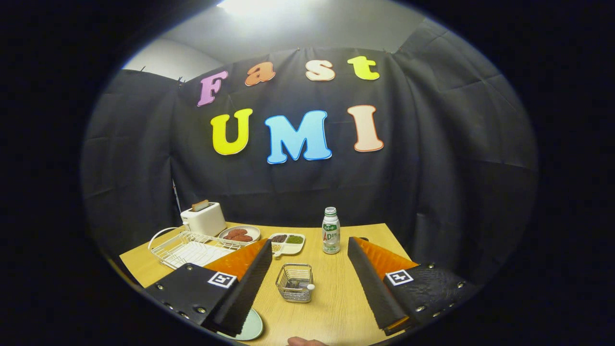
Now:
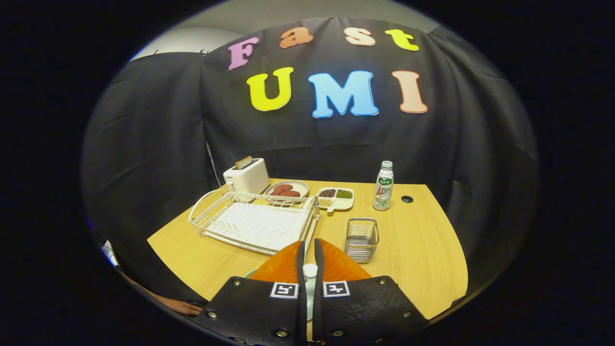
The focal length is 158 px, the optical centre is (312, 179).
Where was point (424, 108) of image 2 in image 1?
[379, 145]
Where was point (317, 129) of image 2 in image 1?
[272, 175]
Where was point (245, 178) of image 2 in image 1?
[200, 220]
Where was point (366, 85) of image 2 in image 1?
[320, 126]
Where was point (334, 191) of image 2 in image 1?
[285, 236]
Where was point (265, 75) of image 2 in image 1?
[227, 116]
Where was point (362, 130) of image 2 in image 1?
[315, 175]
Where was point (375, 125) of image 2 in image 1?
[328, 169]
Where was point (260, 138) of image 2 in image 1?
[219, 180]
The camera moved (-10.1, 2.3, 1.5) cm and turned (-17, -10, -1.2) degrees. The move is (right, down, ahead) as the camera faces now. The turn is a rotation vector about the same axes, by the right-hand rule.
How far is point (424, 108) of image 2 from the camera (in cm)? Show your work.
Same point in image 1: (379, 145)
Lens distortion: too large to triangulate
Depth by eye: about 59.9 cm
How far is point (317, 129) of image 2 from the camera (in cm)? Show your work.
Same point in image 1: (272, 175)
Lens distortion: too large to triangulate
Depth by eye: about 79.5 cm
